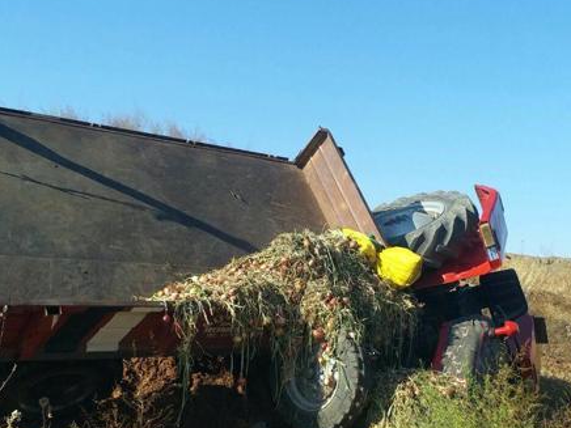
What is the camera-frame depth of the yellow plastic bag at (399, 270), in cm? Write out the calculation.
Edge pixels: (376, 267), (422, 267)
Physical size across the view ≈ 33.8 cm
Apparent size = 422 - 376 = 46 px
Focal length ≈ 750 px
Depth = focal length × physical size / apparent size = 750 × 33.8 / 46 = 551.1 cm
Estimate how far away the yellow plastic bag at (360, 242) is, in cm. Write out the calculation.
Edge pixels: (342, 228), (375, 263)
Physical size across the view ≈ 36.7 cm
Apparent size = √((375 - 342)² + (263 - 228)²) = 48 px
Depth = focal length × physical size / apparent size = 750 × 36.7 / 48 = 573.4 cm
